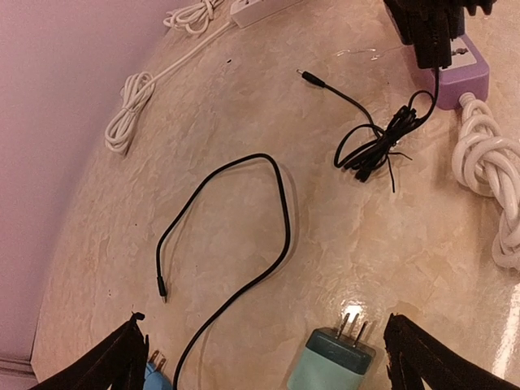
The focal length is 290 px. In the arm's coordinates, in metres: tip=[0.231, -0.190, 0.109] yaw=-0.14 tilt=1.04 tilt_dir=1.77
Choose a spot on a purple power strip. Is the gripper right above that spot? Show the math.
Purple power strip: at (468, 73)
Spot straight below the gripper: (331, 333)
Gap right in the image ≈ 0.136 m
Gap up in the image ≈ 0.150 m
Image right, in the arm's axes = (cos(yaw), sin(yaw)) = (cos(-0.14), sin(-0.14)) = (0.990, -0.140)
Image up, in the arm's axes = (-sin(yaw), cos(yaw)) = (0.140, 0.990)
Move = gap right · image right + gap up · image up = 0.136 · (0.990, -0.140) + 0.150 · (0.140, 0.990) = (0.156, 0.129) m
New position = tip + move = (0.231, -0.190) + (0.156, 0.129) = (0.387, -0.061) m
Length of the move = √(0.156² + 0.129²) = 0.202 m
Lined up (within 0.02 m)? 0.202 ≥ 0.02, so no
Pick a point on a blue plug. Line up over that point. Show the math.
Blue plug: at (154, 374)
Spot straight below the gripper: (331, 333)
Gap right in the image ≈ -0.171 m
Gap up in the image ≈ -0.040 m
Image right, in the arm's axes = (cos(yaw), sin(yaw)) = (cos(-0.14), sin(-0.14)) = (0.990, -0.140)
Image up, in the arm's axes = (-sin(yaw), cos(yaw)) = (0.140, 0.990)
Move = gap right · image right + gap up · image up = -0.171 · (0.990, -0.140) + (-0.040) · (0.140, 0.990) = (-0.175, -0.016) m
New position = tip + move = (0.231, -0.190) + (-0.175, -0.016) = (0.056, -0.206) m
Length of the move = √((-0.175)² + (-0.016)²) = 0.176 m
Lined up to begin with (within 0.02 m)? 0.176 ≥ 0.02, so no
